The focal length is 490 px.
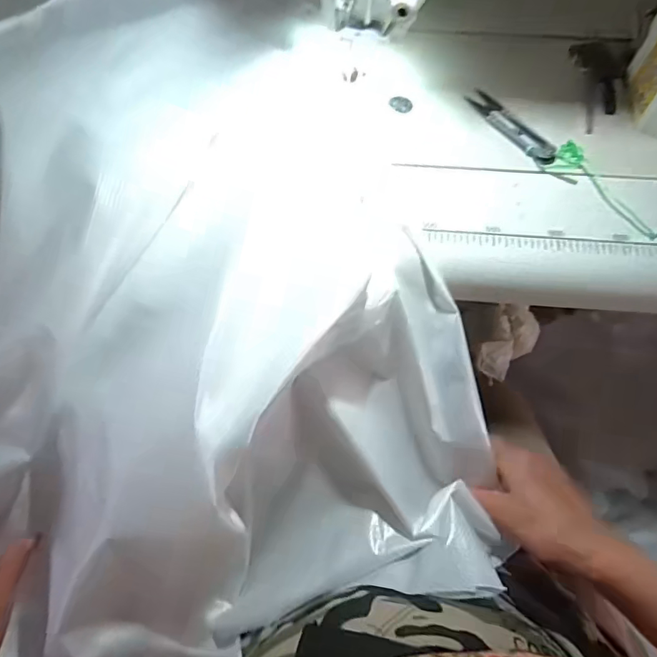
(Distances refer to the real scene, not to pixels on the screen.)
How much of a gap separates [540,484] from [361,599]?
0.506 feet

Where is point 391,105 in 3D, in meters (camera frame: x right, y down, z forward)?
(0.057, -0.200, 0.438)

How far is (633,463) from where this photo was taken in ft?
2.067

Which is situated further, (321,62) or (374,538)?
(321,62)

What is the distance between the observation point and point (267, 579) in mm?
401

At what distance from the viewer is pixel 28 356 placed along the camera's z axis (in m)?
0.330

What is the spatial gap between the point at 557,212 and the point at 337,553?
323mm

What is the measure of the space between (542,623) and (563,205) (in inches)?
12.54

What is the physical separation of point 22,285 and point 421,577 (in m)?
0.349

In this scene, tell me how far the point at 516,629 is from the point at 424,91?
0.436 metres

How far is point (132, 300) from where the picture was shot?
340 millimetres

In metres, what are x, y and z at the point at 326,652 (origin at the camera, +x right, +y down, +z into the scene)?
(-0.001, 0.202, 0.305)

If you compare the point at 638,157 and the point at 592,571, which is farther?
the point at 638,157

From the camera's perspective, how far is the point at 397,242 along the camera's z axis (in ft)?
1.231

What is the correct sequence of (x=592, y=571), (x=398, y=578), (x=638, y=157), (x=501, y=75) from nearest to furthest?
1. (x=592, y=571)
2. (x=398, y=578)
3. (x=638, y=157)
4. (x=501, y=75)

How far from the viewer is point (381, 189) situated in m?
0.393

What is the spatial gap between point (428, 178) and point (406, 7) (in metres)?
0.124

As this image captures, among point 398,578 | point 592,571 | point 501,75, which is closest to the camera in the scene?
point 592,571

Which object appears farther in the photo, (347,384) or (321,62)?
(321,62)

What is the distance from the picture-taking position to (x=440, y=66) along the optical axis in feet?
1.489

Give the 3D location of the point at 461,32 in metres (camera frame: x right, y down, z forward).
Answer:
(0.135, -0.301, 0.496)

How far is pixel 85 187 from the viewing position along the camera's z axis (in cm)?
32.2

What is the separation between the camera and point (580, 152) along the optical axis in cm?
40.8
